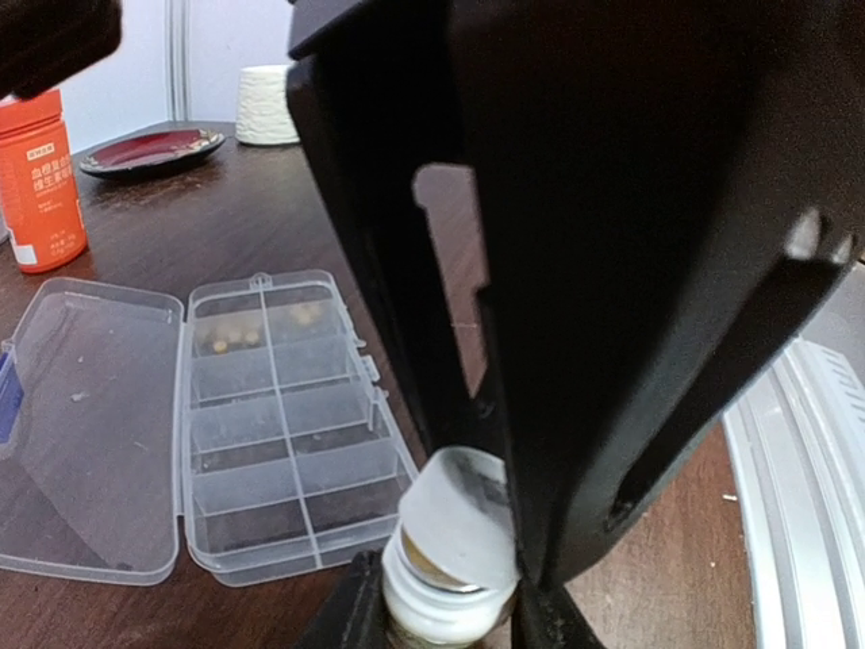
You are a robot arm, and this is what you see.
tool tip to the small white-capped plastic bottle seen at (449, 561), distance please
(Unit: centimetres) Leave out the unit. 3.4
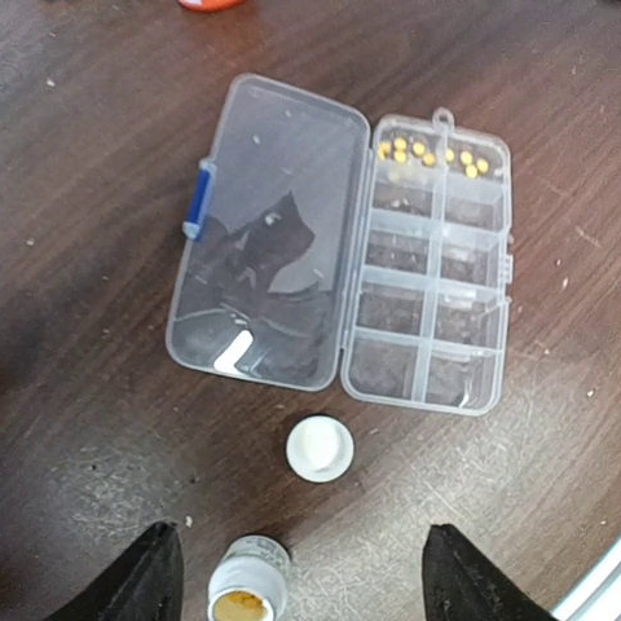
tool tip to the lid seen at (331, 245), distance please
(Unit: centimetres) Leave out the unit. 12.8
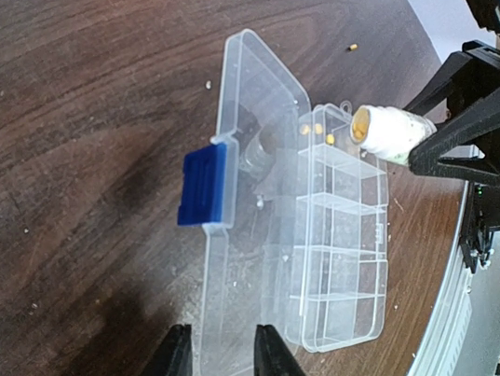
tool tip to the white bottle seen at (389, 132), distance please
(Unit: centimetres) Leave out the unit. 12.5
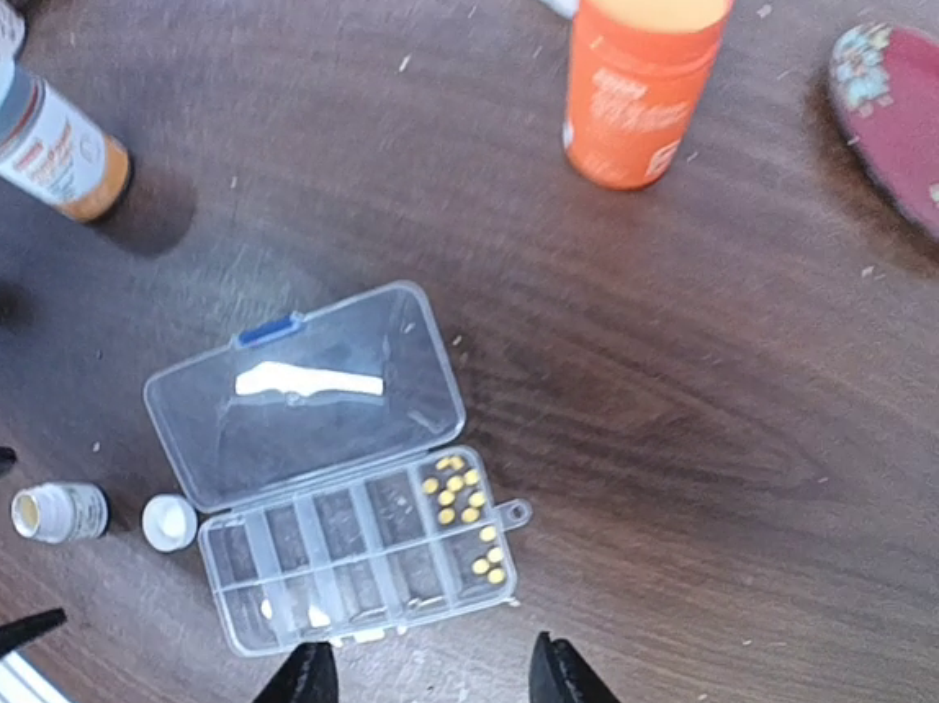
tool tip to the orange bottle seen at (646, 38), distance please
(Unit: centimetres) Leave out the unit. 18.1
